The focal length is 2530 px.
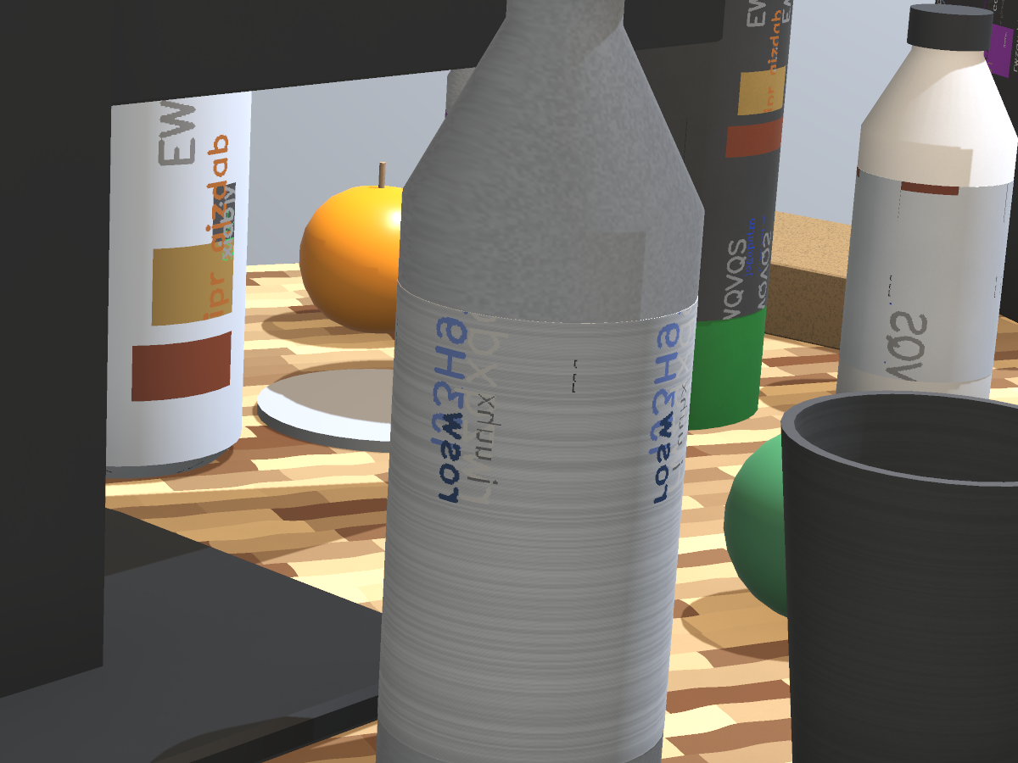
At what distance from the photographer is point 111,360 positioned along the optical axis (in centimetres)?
79.3

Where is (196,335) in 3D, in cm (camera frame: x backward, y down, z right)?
(-80.3, -1.5, -9.9)

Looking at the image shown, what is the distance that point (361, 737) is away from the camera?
62.3 cm

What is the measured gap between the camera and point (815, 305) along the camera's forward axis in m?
1.025

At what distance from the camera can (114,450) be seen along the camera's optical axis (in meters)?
0.801

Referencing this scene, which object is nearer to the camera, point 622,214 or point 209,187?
point 622,214

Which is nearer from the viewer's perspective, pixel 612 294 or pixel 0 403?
pixel 612 294

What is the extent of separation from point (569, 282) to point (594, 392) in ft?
0.083

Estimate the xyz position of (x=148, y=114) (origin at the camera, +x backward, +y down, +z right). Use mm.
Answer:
(-774, -82, -110)

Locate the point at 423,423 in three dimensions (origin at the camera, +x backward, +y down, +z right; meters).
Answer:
(-0.562, 0.009, -0.019)

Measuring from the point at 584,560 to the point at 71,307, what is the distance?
0.455 ft

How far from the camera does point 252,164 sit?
13.062 feet

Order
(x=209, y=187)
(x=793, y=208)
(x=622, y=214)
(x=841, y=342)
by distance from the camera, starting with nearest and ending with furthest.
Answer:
(x=622, y=214) → (x=209, y=187) → (x=841, y=342) → (x=793, y=208)

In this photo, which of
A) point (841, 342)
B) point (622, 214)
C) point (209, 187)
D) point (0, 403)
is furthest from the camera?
point (841, 342)

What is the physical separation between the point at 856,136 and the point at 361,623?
3129mm

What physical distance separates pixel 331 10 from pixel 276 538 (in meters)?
0.171

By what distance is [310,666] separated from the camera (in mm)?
639

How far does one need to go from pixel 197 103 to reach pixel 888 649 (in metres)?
0.324

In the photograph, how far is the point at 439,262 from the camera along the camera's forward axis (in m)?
0.551

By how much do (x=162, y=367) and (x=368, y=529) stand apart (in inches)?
3.38

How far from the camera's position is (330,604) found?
68.3 centimetres

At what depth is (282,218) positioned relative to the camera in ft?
13.092

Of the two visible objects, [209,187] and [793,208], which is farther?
[793,208]
